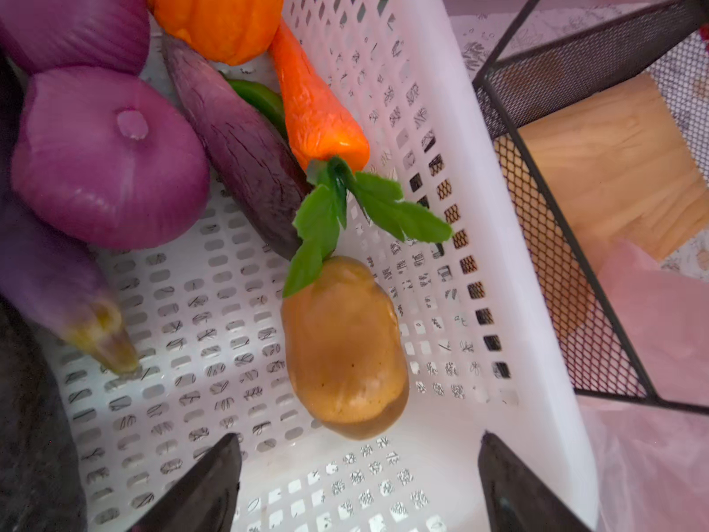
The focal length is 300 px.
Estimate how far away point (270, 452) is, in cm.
17.0
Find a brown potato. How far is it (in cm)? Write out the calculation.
Position in the image: (345, 361)
Edges: (287, 361), (399, 337)
Size in the image = √((399 - 287)² + (361 - 337)²) = 115 px
Real size ≈ 5.6 cm
Distance = focal length × real size / size in the image = 300 × 5.6 / 115 = 14.6 cm
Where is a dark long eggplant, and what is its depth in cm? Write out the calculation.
Position in the image: (251, 156)
Edges: (210, 159), (266, 119)
Size in the image = √((266 - 210)² + (159 - 119)²) = 69 px
Real size ≈ 3.6 cm
Distance = focal length × real size / size in the image = 300 × 3.6 / 69 = 15.7 cm
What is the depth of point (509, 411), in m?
0.117
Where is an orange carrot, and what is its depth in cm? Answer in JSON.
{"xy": [325, 134], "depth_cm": 13.7}
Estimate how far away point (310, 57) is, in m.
0.179
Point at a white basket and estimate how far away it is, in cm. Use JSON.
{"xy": [201, 287], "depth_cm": 17.2}
